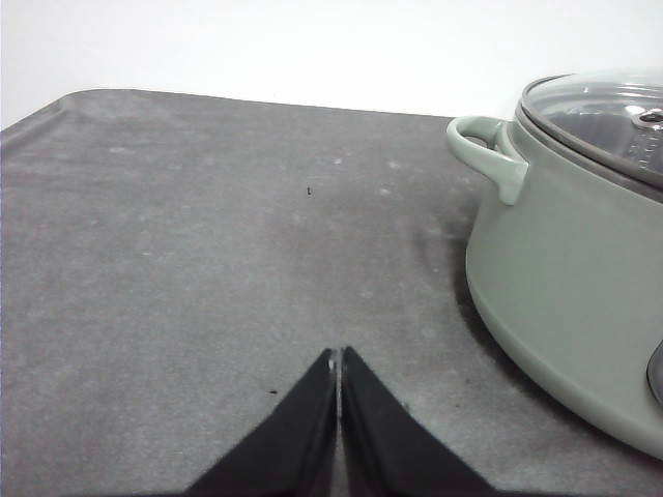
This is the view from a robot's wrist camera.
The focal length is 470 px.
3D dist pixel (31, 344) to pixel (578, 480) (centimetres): 30.4
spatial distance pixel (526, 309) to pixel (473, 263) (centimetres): 5.8
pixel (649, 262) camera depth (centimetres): 19.1
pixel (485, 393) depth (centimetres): 27.2
